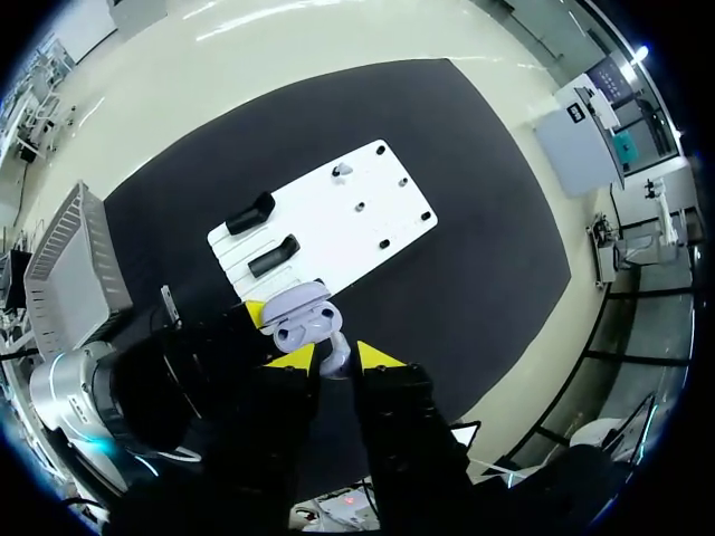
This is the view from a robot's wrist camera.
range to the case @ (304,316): 15.3 cm
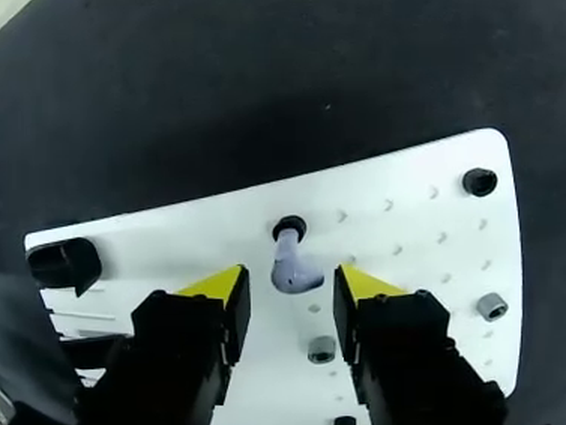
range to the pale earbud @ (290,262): 10.6 cm
